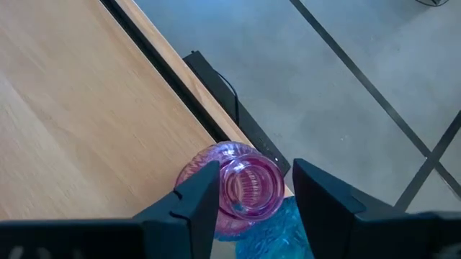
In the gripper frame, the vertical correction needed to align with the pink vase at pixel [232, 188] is 1 centimeter down.
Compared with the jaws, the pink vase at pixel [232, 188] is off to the left.
